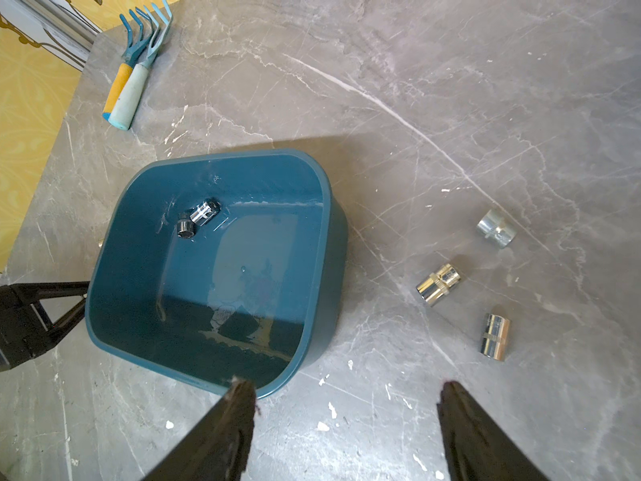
(1) Work out how far the point at (x=579, y=195) is from the camera's viewpoint.
Solution: 6.8 inches.
(2) What distance separates the point at (x=508, y=208) from the camera?
Solution: Looks like 7.5 inches.
(3) Which is closer to the camera if you compare the point at (x=438, y=187) and the point at (x=434, y=354)?
Solution: I'd say the point at (x=434, y=354).
(4) distance camera the point at (x=239, y=294)
Solution: Roughly 10.8 inches.
(5) Work out how far the point at (x=75, y=185) is from the camera's viewpoint.
Solution: Around 19.3 inches.
(6) How much distance separates the camera from the point at (x=580, y=92)?
Solution: I'd estimate 7.4 inches.
